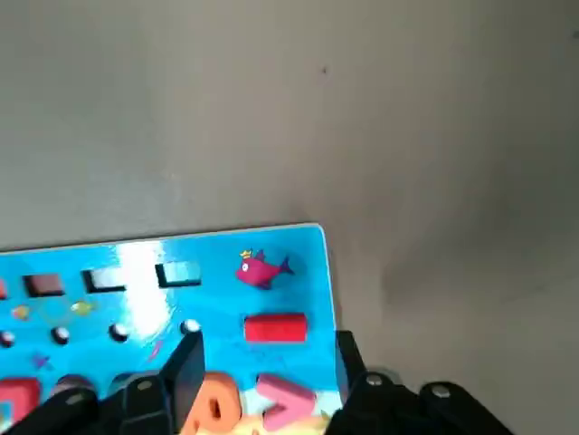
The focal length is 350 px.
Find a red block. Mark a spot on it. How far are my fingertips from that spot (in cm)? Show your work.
Where the fingertips would meet: pixel (271, 342), depth ≈ 15.6 cm
Red block: pixel (264, 328), depth ≈ 18.4 cm
Ahead = object depth - fingertip depth = 18.4 - 15.6 = 2.8 cm
Right of the fingertips ≈ -0.5 cm
Down from the fingertips ≈ 0.3 cm
Distance = sqrt(ahead^2 + right^2 + down^2) = sqrt(2.8^2 + (-0.5)^2 + 0.3^2) = 2.9 cm
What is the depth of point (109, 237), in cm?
19.4
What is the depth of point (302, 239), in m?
0.177
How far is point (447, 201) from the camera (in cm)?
16.5
